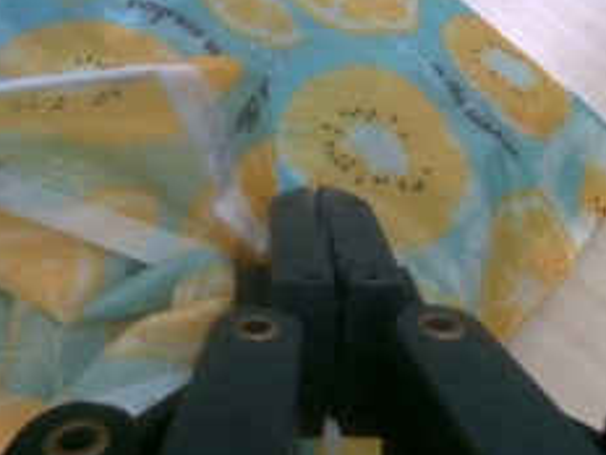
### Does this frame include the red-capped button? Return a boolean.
false

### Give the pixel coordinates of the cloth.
(100, 79)

